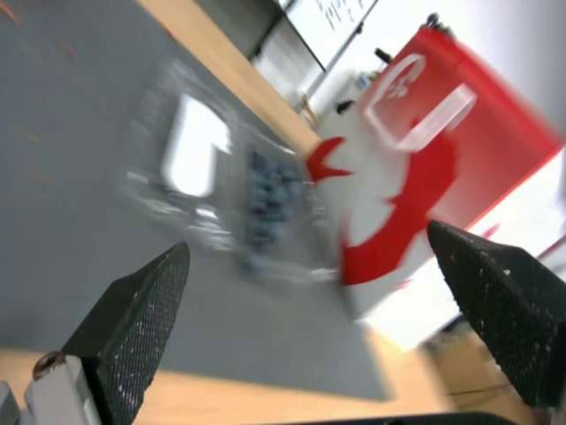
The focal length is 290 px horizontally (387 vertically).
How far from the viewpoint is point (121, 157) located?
0.226m

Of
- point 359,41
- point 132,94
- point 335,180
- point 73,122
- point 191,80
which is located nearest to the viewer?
point 73,122

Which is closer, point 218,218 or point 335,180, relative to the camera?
point 218,218

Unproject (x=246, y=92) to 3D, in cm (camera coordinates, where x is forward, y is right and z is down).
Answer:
(57.2, -7.3, -18.4)

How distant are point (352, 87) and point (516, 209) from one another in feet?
9.886

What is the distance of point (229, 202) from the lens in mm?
313

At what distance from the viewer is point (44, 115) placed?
191 millimetres

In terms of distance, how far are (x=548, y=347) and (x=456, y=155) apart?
14.02 inches

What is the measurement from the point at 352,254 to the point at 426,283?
107 millimetres

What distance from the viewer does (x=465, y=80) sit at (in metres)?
0.374

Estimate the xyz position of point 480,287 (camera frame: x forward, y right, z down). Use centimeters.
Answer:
(8.9, 6.2, 1.7)

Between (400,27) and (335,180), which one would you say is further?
(400,27)

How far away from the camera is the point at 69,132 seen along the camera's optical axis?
0.200 m

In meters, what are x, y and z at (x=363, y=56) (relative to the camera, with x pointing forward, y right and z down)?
(2.993, 0.848, -1.242)

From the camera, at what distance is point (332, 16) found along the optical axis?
2557 millimetres

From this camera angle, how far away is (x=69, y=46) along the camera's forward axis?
0.244 metres

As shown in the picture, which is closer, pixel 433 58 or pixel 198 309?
pixel 198 309

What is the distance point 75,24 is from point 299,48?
2834mm

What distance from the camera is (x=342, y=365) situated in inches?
12.63

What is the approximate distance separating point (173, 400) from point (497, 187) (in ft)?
1.237

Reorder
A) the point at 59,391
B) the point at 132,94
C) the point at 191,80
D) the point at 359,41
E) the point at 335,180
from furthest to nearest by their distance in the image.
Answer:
the point at 359,41, the point at 335,180, the point at 191,80, the point at 132,94, the point at 59,391

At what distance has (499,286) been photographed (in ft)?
0.264

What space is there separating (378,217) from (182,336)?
323mm
